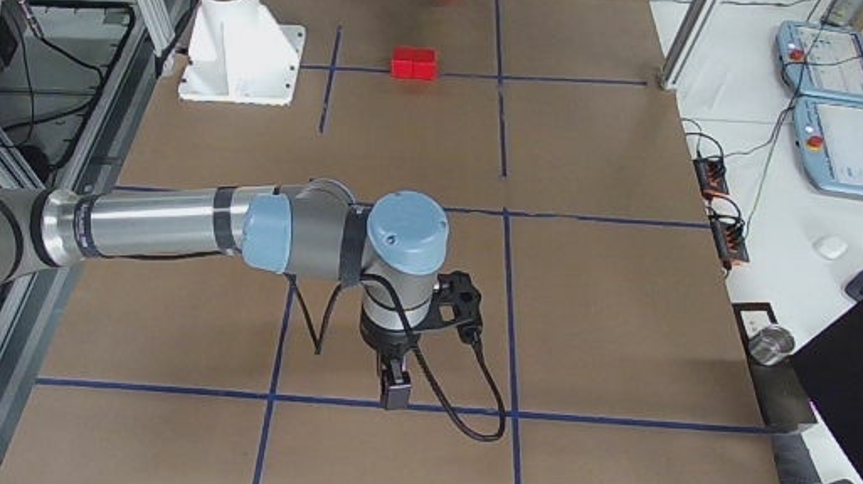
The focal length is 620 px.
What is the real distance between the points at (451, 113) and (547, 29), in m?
0.40
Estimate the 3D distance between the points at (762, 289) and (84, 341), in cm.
129.9
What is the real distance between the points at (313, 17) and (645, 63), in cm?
82.7
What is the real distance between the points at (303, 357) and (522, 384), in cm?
37.1
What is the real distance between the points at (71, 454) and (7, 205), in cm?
47.8
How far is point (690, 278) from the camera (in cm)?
115.4
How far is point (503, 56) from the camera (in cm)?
150.9
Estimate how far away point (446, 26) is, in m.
1.57
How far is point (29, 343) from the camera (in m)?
2.00
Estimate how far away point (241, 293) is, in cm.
113.4
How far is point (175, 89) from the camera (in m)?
1.44
